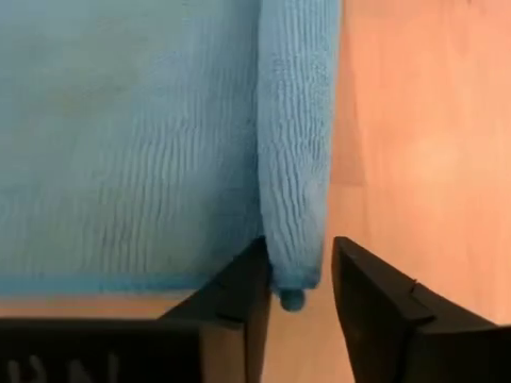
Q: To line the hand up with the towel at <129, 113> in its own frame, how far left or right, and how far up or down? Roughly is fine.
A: Left 0.05 m; up 0.04 m.
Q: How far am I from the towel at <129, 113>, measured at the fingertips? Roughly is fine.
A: Approximately 0.07 m.
